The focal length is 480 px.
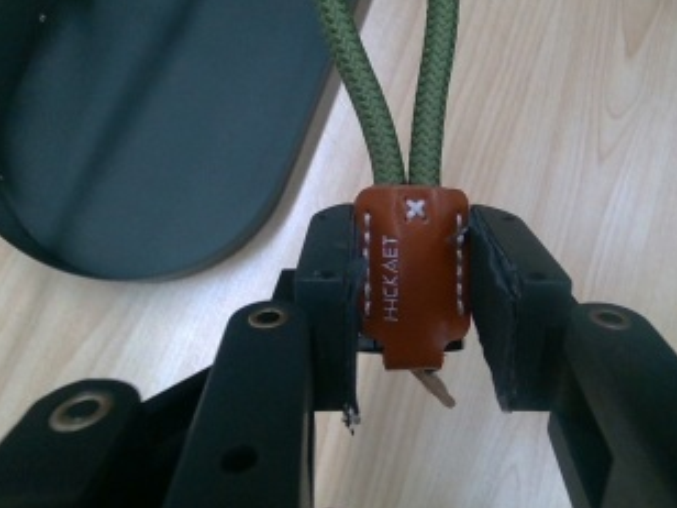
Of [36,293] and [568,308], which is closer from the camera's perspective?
[568,308]

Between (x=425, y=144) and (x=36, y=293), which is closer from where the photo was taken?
(x=425, y=144)

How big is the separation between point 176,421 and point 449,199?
6.8 centimetres

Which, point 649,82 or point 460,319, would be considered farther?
point 649,82

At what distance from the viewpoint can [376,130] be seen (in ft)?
0.368

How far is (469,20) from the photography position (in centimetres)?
27.5

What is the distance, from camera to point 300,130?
24.9 centimetres

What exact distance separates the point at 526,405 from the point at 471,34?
251 millimetres

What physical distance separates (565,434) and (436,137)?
0.069m

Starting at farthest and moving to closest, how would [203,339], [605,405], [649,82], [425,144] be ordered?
[649,82]
[203,339]
[425,144]
[605,405]

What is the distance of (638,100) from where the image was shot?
0.893 ft

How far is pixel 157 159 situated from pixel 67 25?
8.8 cm

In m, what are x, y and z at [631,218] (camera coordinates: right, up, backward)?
(0.172, 0.021, -0.264)

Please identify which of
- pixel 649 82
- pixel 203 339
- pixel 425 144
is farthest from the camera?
pixel 649 82

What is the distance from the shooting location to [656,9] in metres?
0.279

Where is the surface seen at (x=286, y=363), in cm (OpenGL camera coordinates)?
(-0.7, -1.5, -6.8)

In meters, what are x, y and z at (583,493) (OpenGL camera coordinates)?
(0.037, -0.036, -0.068)

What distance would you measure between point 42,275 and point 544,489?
283mm

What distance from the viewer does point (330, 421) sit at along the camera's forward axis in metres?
0.249

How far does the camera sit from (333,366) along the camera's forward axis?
84 millimetres

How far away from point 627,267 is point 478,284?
213 mm

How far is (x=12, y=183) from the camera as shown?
0.258m

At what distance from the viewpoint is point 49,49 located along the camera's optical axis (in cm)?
26.7
